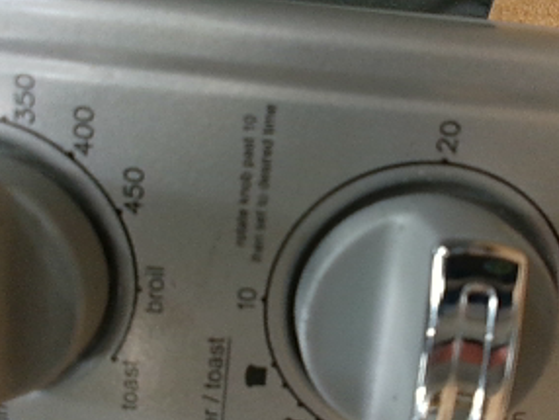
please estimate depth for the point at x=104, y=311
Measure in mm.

84

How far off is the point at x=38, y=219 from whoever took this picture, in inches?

3.0

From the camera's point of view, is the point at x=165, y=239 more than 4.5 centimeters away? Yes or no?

yes

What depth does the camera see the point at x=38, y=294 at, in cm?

7.7

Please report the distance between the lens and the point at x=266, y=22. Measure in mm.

75

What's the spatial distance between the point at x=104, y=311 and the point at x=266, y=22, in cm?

4.5

